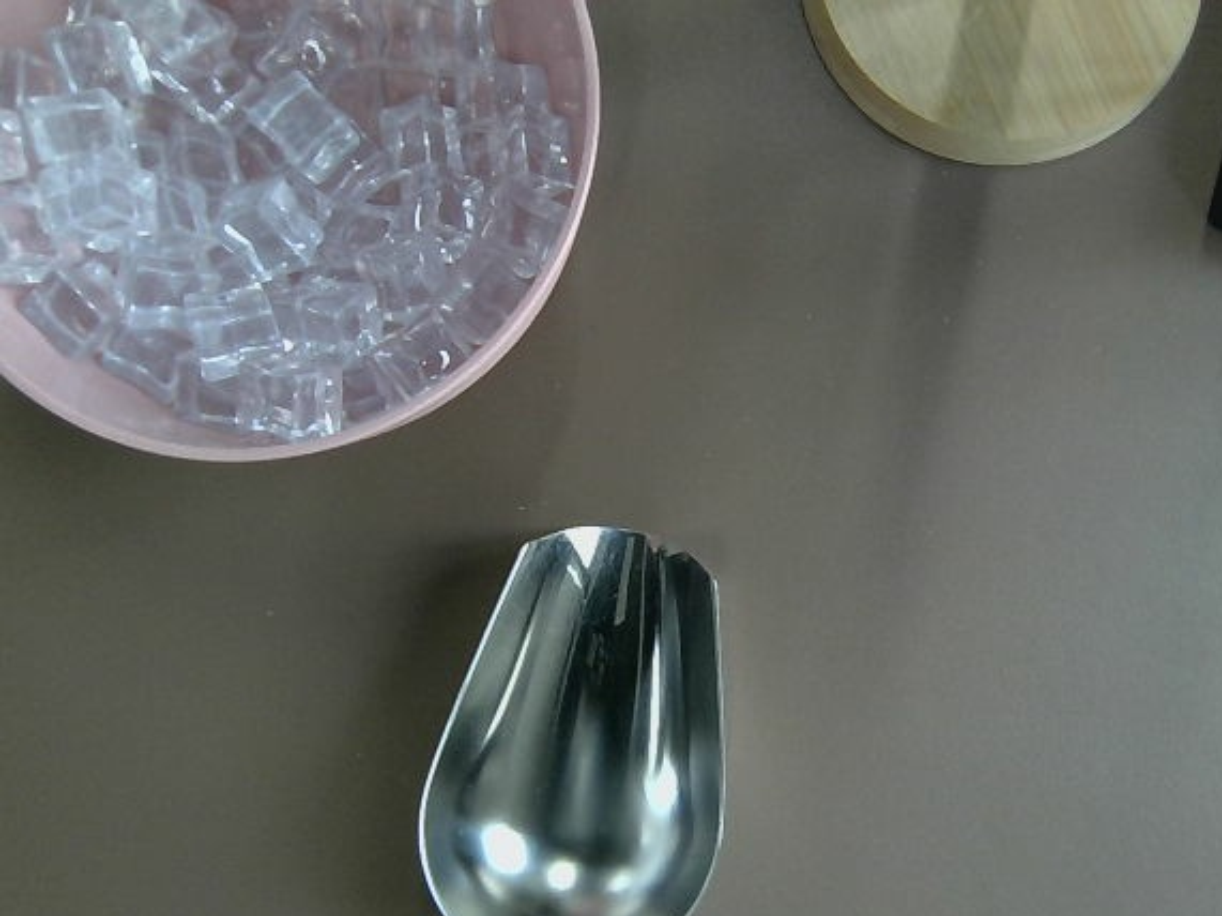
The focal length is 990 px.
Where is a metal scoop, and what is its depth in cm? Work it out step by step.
Pixel: (572, 792)
Endpoints: (429, 776), (722, 776)
Apparent size = 722 − 429 = 293 px
True size ≈ 9.6 cm
Depth = focal length × true size / apparent size = 990 × 9.6 / 293 = 32.4 cm
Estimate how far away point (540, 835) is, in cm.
33.4
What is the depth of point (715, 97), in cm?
37.3
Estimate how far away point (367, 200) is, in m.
0.32
